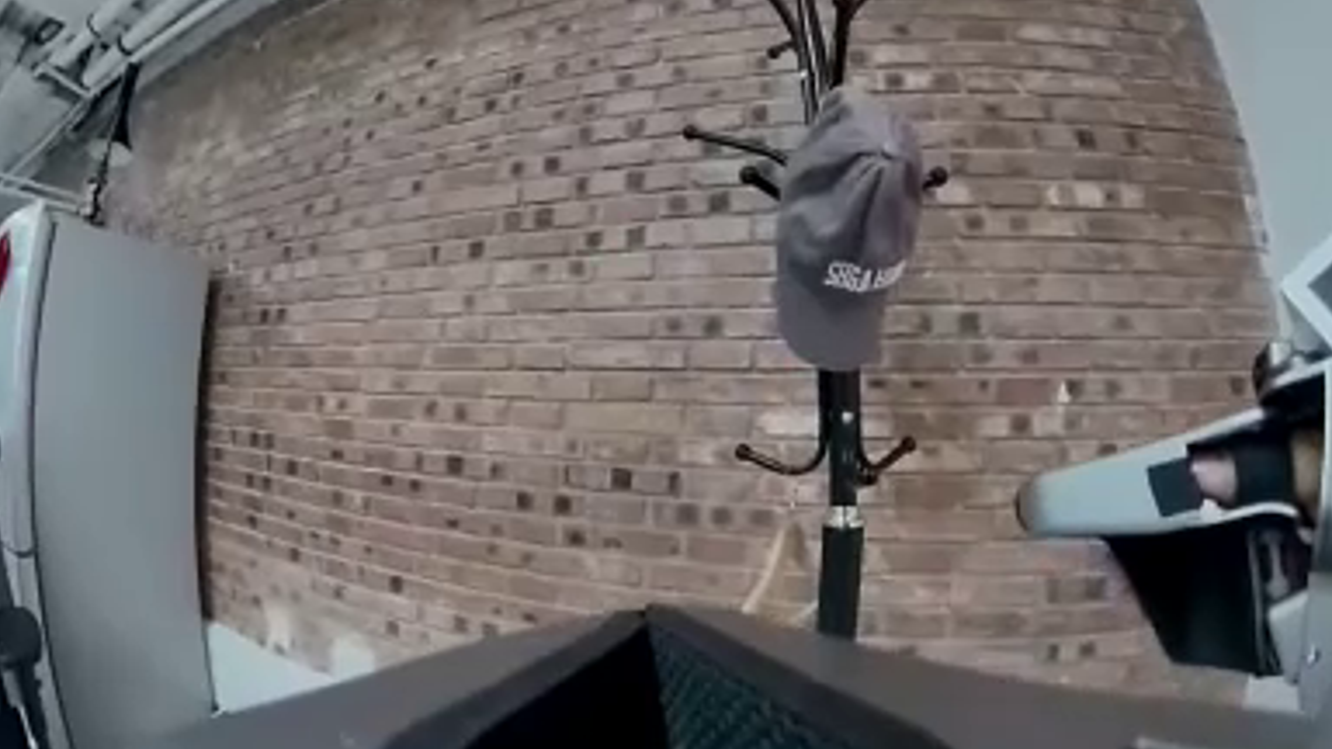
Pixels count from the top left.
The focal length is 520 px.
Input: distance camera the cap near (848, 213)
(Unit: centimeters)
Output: About 45.7 centimeters from the camera.
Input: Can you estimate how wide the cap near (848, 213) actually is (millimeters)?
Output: Maybe 132 millimeters.
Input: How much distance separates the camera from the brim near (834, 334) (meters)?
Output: About 0.550 meters.
